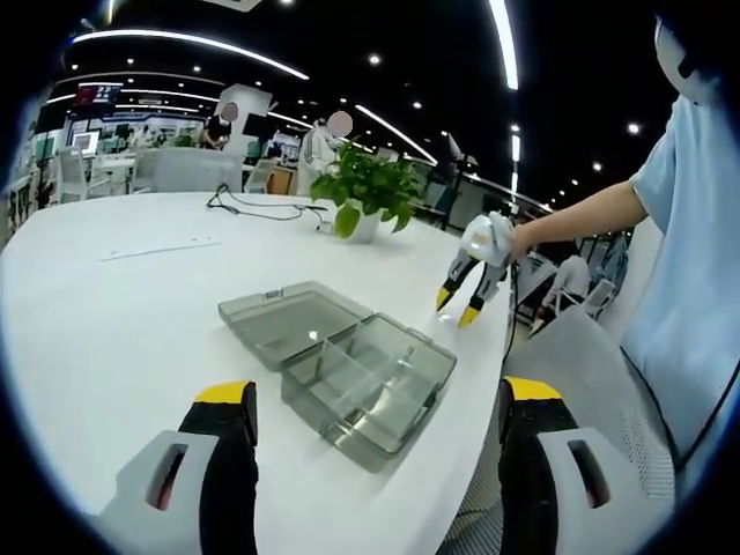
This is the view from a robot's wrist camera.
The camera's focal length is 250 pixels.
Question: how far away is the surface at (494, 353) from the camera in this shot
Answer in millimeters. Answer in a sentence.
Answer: The distance between the lens and the surface at (494, 353) is 381 millimeters.

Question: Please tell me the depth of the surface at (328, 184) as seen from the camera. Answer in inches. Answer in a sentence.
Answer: The surface at (328, 184) lies at roughly 25.9 inches from the camera.

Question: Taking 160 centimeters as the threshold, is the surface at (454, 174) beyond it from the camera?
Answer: Yes

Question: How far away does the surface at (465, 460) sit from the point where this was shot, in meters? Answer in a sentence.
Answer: From the lens, the surface at (465, 460) is about 0.174 meters away.

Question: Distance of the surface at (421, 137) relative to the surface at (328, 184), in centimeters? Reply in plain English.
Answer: Straight-line distance, the surface at (328, 184) to the surface at (421, 137): 510.3 centimeters.

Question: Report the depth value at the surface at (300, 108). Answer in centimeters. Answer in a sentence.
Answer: From the lens, the surface at (300, 108) is about 430.7 centimeters away.

